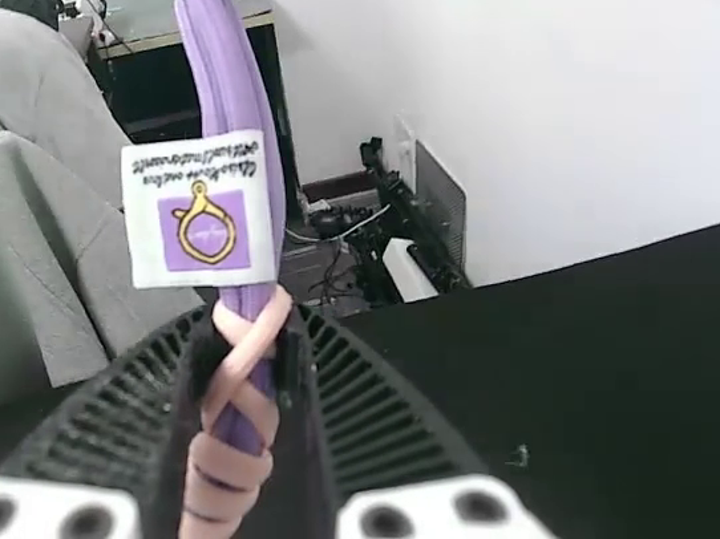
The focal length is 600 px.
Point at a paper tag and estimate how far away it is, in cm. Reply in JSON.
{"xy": [201, 217], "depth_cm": 12.5}
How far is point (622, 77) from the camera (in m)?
0.637
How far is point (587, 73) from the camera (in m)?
0.692
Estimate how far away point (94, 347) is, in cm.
64.0
